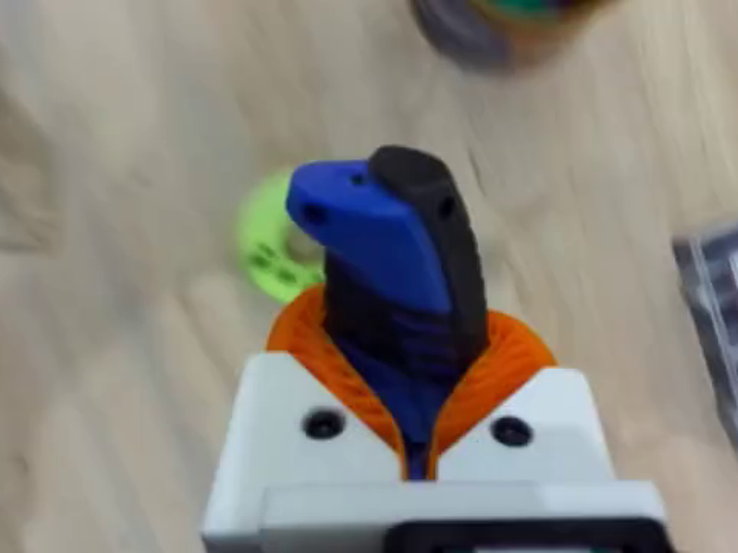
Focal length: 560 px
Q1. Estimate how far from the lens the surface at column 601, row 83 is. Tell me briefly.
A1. It's about 40.0 centimeters away.

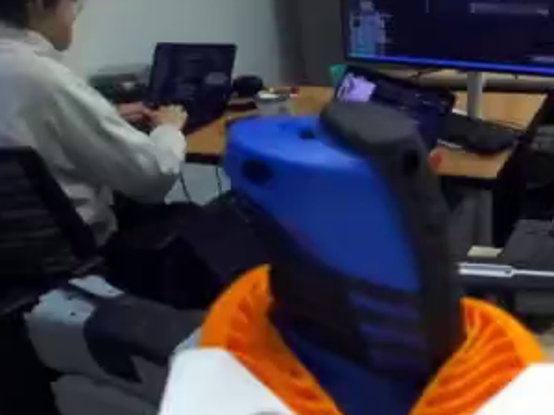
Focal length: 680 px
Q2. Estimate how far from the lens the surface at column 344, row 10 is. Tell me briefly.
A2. It's about 160.1 centimeters away.

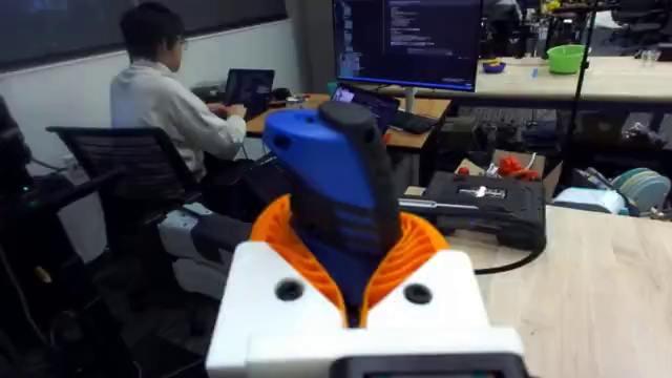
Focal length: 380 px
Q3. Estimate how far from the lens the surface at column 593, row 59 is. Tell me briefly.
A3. It's about 215.5 centimeters away.

